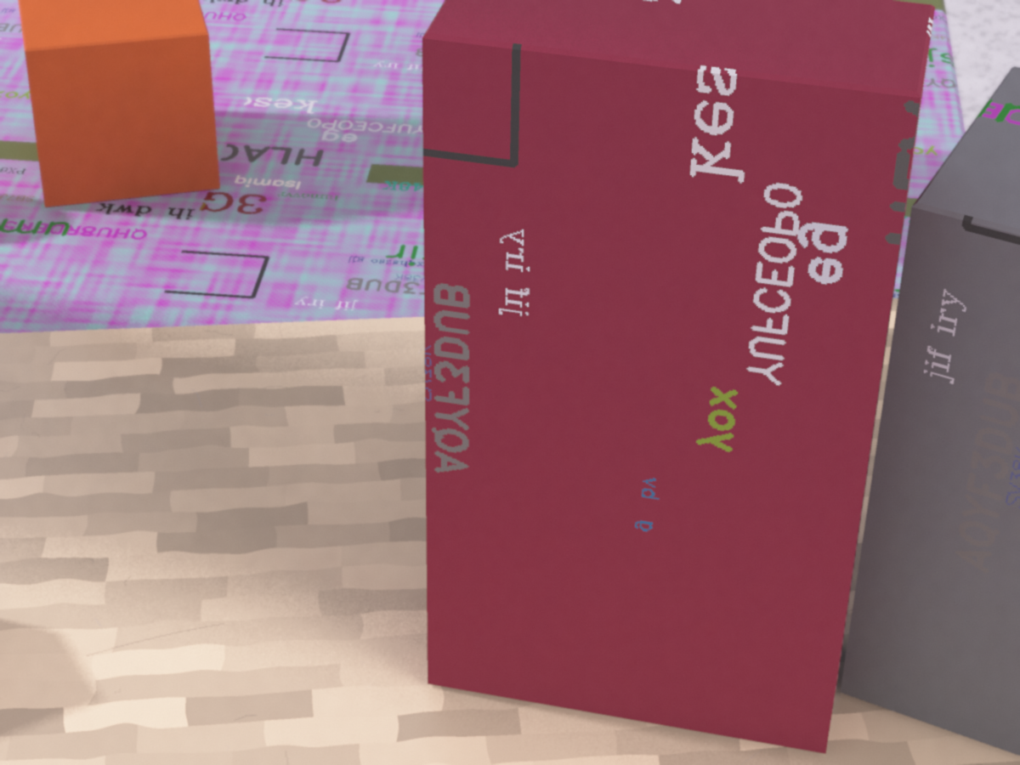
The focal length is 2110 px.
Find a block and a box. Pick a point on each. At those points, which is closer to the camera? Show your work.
Block: at (120, 99), depth ~ 64.1 cm
Box: at (658, 345), depth ~ 41.6 cm
Compare the depths: 41.6 < 64.1
Answer: box
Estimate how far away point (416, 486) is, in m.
0.54
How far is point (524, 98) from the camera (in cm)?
39.1
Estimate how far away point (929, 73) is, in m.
0.74
